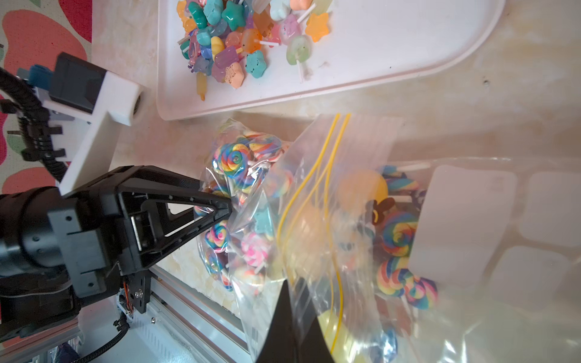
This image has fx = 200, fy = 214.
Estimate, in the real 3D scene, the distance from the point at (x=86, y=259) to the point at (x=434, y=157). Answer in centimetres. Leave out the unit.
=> 22.6
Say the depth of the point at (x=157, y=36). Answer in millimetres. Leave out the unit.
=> 335
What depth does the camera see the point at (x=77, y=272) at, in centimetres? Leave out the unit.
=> 12.5
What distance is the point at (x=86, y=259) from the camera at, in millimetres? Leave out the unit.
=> 124
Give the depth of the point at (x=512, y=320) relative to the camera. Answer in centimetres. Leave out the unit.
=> 11.2
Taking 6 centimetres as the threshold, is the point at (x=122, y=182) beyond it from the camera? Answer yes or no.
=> yes
